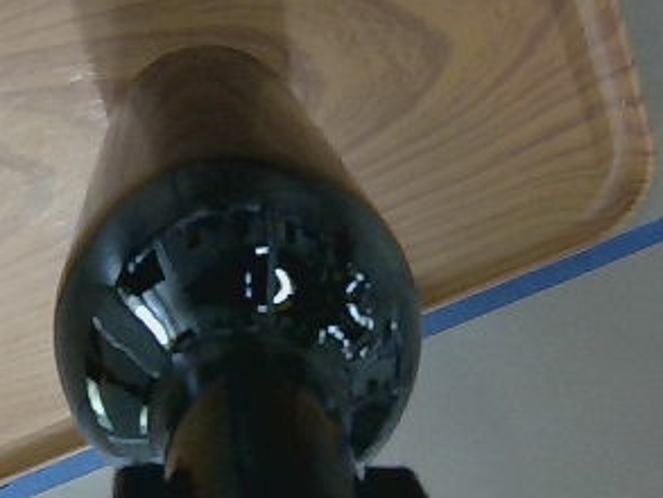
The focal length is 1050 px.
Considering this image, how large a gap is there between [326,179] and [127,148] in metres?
0.065

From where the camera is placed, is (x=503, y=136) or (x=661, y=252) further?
(x=661, y=252)

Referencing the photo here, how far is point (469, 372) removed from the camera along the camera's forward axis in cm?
43.9

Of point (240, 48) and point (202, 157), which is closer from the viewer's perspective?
point (202, 157)

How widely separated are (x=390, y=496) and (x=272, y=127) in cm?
11.3

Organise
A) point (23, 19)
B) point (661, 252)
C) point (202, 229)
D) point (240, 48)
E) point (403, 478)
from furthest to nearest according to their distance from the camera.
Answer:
point (661, 252), point (240, 48), point (23, 19), point (202, 229), point (403, 478)

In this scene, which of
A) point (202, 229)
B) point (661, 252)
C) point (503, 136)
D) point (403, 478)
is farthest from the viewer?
point (661, 252)

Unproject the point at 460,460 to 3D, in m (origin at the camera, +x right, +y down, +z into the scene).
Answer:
(0.052, 0.087, 0.457)

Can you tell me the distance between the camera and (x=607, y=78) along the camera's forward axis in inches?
15.52

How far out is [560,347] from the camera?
444 millimetres

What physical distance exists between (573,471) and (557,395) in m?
0.041

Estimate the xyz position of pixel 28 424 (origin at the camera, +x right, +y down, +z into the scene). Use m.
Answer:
(-0.118, 0.069, 0.403)

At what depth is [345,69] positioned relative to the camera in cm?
37.1

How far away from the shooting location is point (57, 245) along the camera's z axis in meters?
0.374

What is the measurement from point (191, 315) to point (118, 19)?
0.187m

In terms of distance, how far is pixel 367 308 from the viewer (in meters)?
0.198

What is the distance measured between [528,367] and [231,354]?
284 mm

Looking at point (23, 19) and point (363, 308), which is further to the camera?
point (23, 19)

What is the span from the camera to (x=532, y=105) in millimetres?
393

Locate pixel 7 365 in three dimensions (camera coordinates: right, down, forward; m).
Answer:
(-0.122, 0.045, 0.390)

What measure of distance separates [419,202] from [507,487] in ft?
0.466

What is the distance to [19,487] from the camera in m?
0.416

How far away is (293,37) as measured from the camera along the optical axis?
0.362 m
